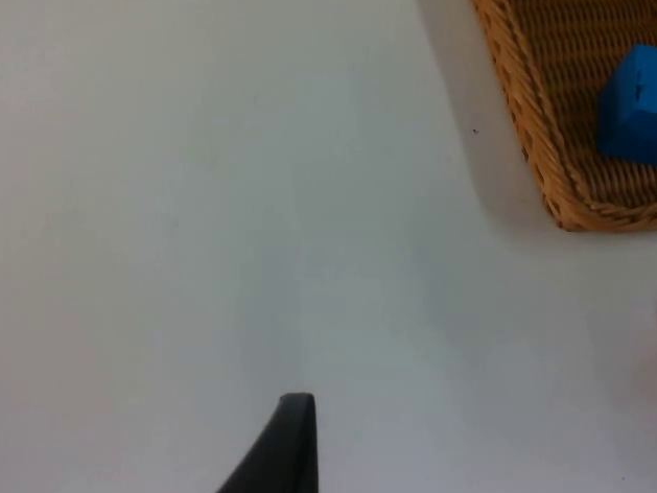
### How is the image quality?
The image is a little soft, with muted, uneven lighting and soft shadows.

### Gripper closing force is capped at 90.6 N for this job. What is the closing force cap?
90.6 N

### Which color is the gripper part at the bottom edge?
Black

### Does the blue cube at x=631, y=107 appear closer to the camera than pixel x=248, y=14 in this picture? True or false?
True.

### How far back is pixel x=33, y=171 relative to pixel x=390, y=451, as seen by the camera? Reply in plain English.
About 2.1 inches.

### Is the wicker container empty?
No, there is a blue block in it.

